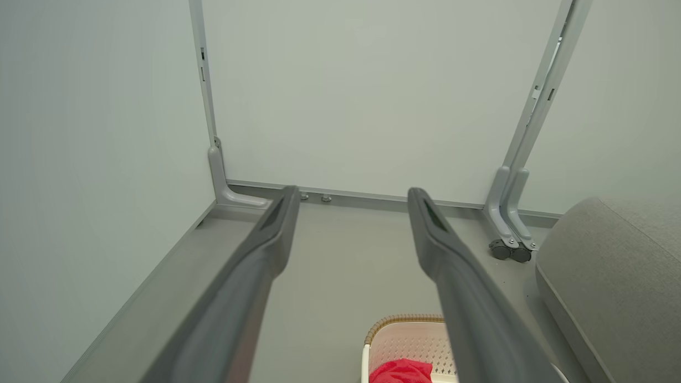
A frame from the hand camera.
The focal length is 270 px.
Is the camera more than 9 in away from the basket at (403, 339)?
yep
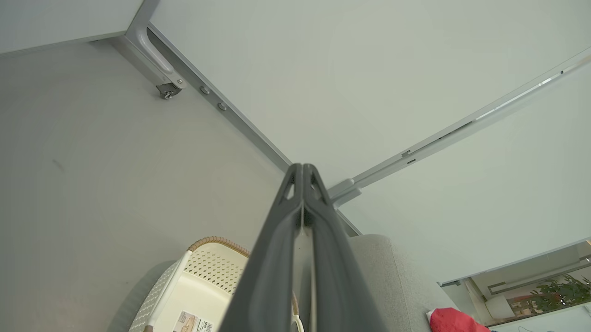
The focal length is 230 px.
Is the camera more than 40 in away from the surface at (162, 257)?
nope
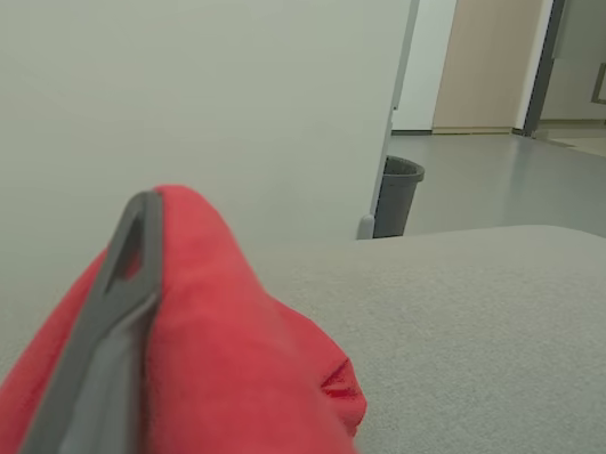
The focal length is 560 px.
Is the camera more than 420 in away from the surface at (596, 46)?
nope
